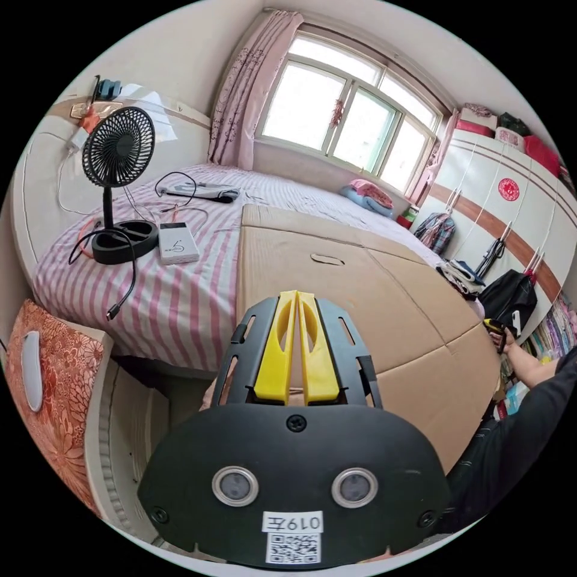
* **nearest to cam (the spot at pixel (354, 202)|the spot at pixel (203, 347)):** The spot at pixel (203, 347)
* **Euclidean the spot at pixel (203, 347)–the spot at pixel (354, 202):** 2463 millimeters
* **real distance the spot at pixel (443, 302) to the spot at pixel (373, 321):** 563 millimeters
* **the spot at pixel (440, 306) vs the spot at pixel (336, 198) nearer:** The spot at pixel (440, 306)
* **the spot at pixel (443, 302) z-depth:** 590 millimeters
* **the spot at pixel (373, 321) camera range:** 359 millimeters
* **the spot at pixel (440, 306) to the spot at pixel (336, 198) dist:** 1762 millimeters
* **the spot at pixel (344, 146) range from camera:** 2004 millimeters
